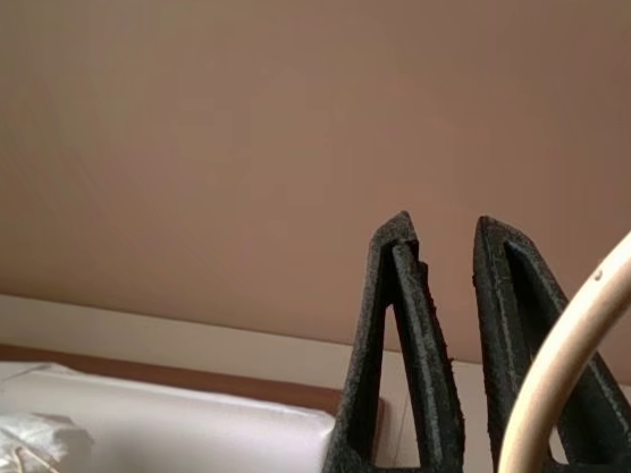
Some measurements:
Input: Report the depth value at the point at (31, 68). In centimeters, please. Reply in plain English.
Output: The camera sees the point at (31, 68) at a depth of 159.2 cm.
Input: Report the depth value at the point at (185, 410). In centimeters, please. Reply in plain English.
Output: The camera sees the point at (185, 410) at a depth of 151.6 cm.
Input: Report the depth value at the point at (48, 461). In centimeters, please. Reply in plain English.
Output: The camera sees the point at (48, 461) at a depth of 117.6 cm.
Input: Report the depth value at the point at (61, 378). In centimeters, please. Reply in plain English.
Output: The camera sees the point at (61, 378) at a depth of 153.1 cm.
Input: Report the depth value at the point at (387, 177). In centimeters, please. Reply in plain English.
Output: The camera sees the point at (387, 177) at a depth of 163.0 cm.
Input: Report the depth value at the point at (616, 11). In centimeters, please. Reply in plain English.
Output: The camera sees the point at (616, 11) at a depth of 158.3 cm.
